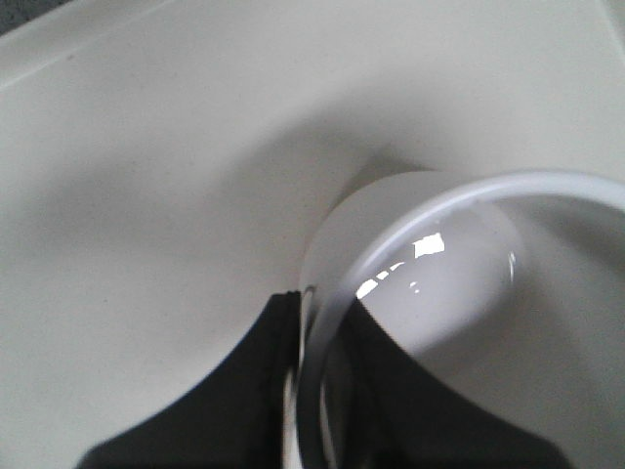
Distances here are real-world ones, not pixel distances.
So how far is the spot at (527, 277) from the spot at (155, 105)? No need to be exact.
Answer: 0.15 m.
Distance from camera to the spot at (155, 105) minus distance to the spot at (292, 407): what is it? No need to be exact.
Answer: 0.07 m.
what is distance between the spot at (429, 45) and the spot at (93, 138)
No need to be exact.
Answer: 0.13 m.
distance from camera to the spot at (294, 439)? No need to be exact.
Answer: 0.11 m.
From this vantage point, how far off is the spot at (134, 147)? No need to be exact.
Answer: 0.16 m.
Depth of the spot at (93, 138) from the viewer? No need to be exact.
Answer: 0.16 m.
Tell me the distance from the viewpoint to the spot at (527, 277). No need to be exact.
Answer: 0.18 m.
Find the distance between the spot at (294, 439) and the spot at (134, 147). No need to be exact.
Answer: 0.11 m.
